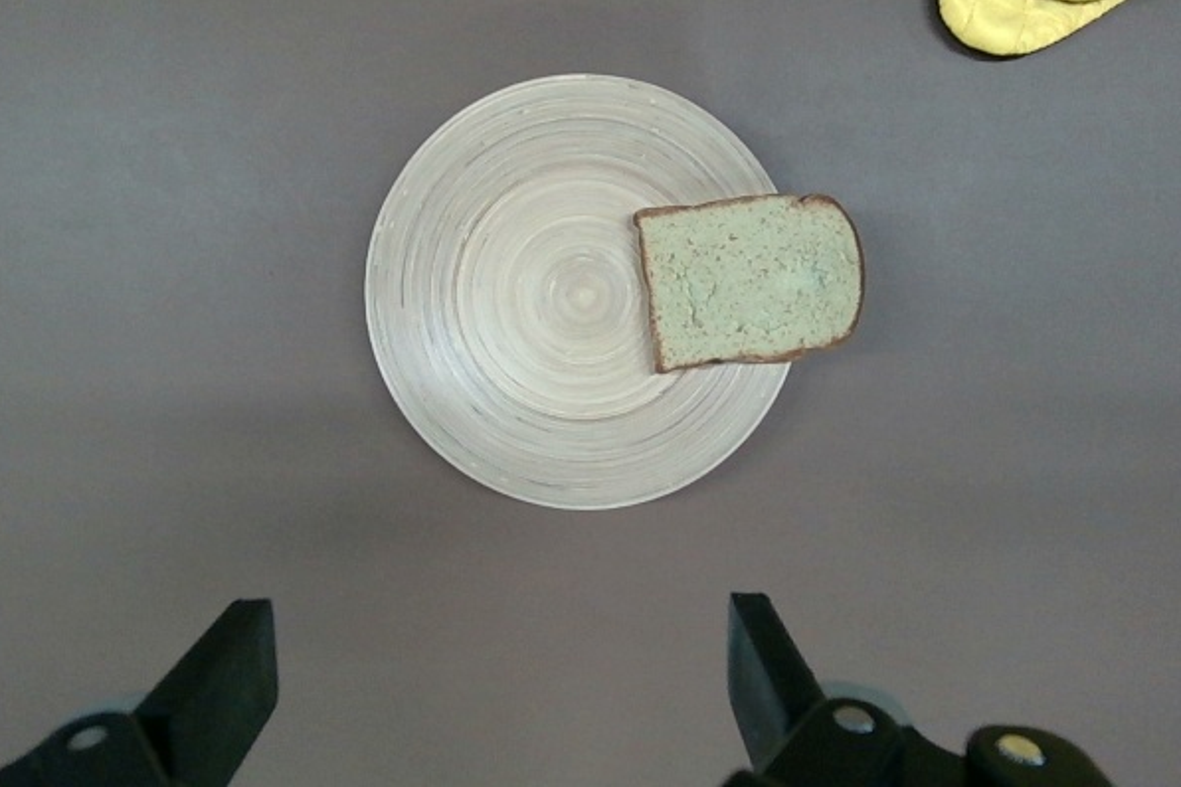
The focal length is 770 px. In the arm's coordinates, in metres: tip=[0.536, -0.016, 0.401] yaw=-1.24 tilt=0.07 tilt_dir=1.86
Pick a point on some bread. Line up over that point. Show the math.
Bread: pixel (748, 283)
Spot straight below the gripper: (581, 359)
Gap right in the picture ~ 0.114 m
Gap up in the picture ~ 0.054 m
Picture right, in the arm's axes = (cos(yaw), sin(yaw)) = (cos(-1.24), sin(-1.24)) = (0.325, -0.946)
Picture up, in the arm's axes = (-sin(yaw), cos(yaw)) = (0.946, 0.325)
Move = gap right * picture right + gap up * picture up = 0.114 * (0.325, -0.946) + 0.054 * (0.946, 0.325) = (0.088, -0.090) m
Target = tip + move = (0.536, -0.016) + (0.088, -0.090) = (0.624, -0.106) m
Length of the move = sqrt(0.088**2 + (-0.090)**2) = 0.126 m
Lined up before moving (within 0.02 m)? 0.126 >= 0.02, so no
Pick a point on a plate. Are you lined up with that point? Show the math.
Plate: pixel (507, 295)
Spot straight below the gripper: (581, 359)
Gap right in the picture ~ -0.052 m
Gap up in the picture ~ 0.048 m
Picture right, in the arm's axes = (cos(yaw), sin(yaw)) = (cos(-1.24), sin(-1.24)) = (0.325, -0.946)
Picture up, in the arm's axes = (-sin(yaw), cos(yaw)) = (0.946, 0.325)
Move = gap right * picture right + gap up * picture up = -0.052 * (0.325, -0.946) + 0.048 * (0.946, 0.325) = (0.029, 0.065) m
Target = tip + move = (0.536, -0.016) + (0.029, 0.065) = (0.565, 0.049) m
Length of the move = sqrt(0.029**2 + 0.065**2) = 0.071 m
Lined up (within 0.02 m)? 0.071 >= 0.02, so no
